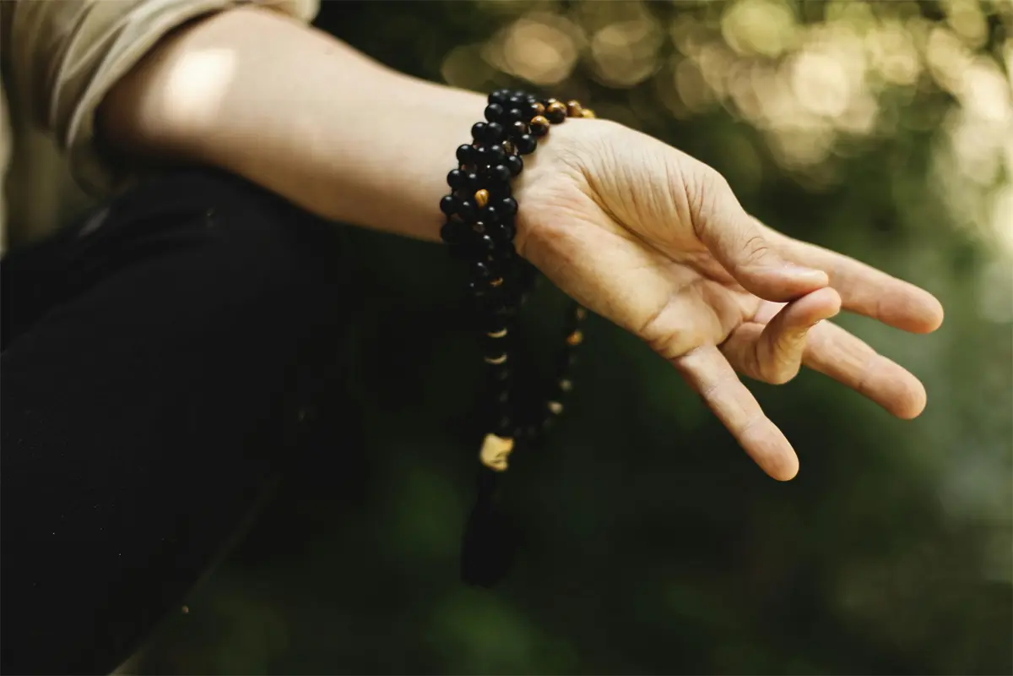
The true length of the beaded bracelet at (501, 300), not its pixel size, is 19.0 cm.
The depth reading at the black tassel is 39.3 cm.
